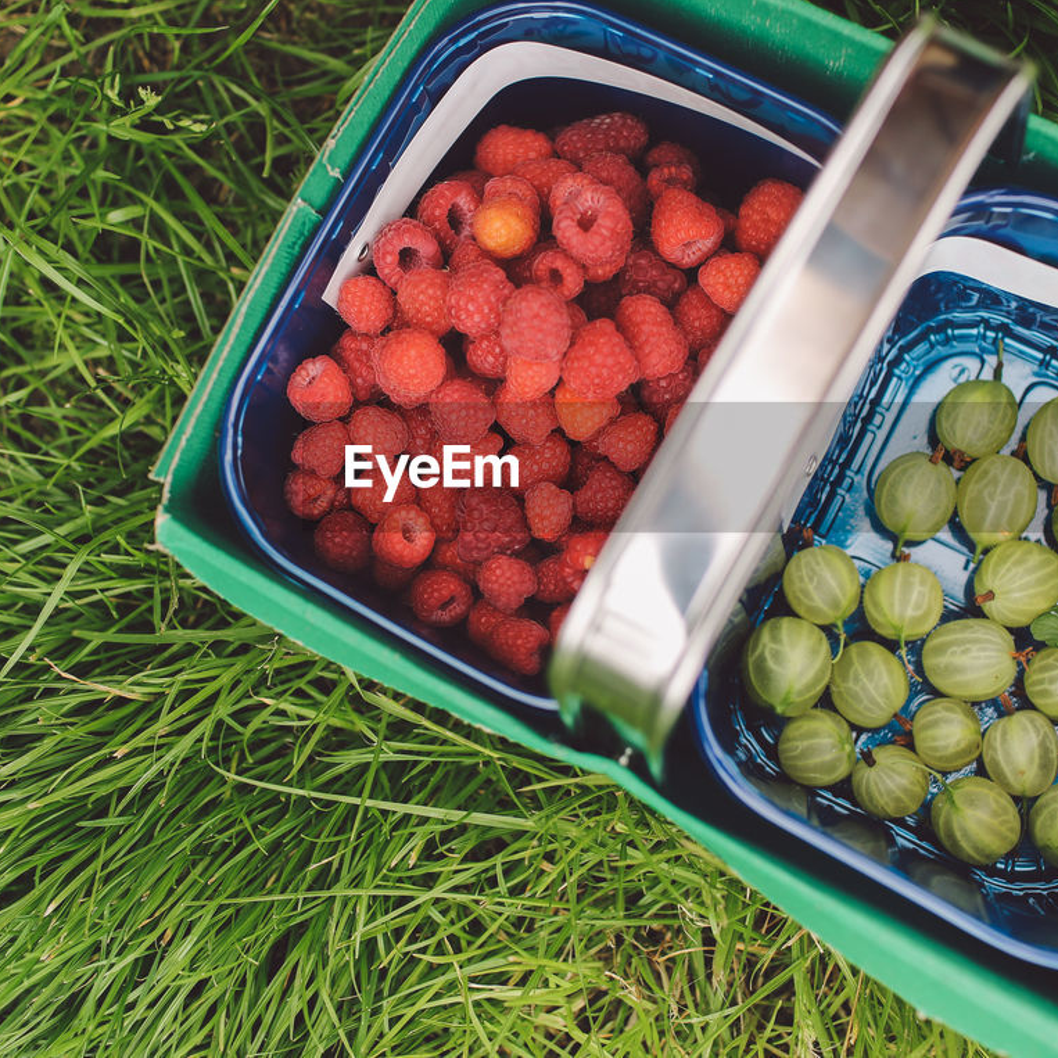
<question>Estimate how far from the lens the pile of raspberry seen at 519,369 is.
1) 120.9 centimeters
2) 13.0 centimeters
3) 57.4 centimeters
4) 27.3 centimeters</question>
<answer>4)</answer>
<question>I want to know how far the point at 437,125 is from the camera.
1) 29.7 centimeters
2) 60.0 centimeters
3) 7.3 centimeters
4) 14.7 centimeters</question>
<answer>1)</answer>
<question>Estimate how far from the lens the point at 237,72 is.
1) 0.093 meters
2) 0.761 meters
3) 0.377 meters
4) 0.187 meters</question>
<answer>3)</answer>
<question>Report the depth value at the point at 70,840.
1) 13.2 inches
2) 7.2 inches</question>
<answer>1)</answer>
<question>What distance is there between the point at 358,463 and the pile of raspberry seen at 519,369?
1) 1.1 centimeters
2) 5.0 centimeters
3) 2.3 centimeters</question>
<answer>2)</answer>
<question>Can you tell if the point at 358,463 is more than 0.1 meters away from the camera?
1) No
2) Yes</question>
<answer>2)</answer>
